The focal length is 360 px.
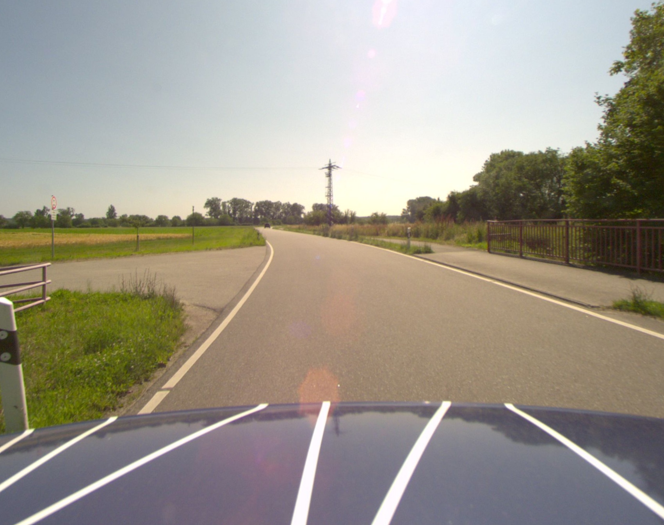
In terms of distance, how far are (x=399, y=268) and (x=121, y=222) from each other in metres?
21.9

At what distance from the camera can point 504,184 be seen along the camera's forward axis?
188 ft

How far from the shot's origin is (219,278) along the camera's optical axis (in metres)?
11.0

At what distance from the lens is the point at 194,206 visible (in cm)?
3517

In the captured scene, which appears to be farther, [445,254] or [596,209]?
[445,254]

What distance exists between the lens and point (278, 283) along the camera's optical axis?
961cm

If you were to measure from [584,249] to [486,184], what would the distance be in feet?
194

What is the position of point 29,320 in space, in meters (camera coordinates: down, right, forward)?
(1.04, -5.53, 6.56)

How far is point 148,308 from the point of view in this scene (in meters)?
7.09

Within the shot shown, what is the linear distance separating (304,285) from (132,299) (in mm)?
3824

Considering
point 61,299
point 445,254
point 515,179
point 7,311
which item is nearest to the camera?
point 7,311

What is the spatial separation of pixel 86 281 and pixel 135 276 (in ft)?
4.43

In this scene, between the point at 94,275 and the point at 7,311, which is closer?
the point at 7,311

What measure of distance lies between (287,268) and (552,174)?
59.6m

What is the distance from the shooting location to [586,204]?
10181 mm

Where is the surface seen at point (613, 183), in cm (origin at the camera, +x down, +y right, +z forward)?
(-206, 731, 916)

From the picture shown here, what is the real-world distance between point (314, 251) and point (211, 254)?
5544 millimetres

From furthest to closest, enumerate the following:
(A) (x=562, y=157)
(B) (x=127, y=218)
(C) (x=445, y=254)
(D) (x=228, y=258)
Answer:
(A) (x=562, y=157) > (B) (x=127, y=218) > (D) (x=228, y=258) > (C) (x=445, y=254)

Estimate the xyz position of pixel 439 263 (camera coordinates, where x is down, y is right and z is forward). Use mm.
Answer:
(-25, 3669, 12221)

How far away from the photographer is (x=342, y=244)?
79.3ft

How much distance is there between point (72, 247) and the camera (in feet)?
104

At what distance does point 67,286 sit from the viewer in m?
10.1

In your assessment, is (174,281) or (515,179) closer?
(174,281)
